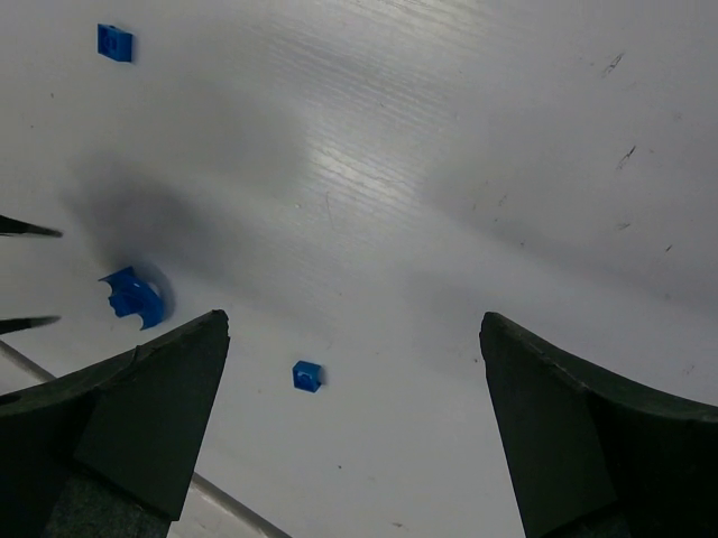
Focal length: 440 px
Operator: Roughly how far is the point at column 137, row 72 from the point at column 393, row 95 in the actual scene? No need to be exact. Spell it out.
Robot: sixteen centimetres
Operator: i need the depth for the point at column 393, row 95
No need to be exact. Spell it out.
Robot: twenty-one centimetres
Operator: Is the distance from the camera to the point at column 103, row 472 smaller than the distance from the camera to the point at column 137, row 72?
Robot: yes
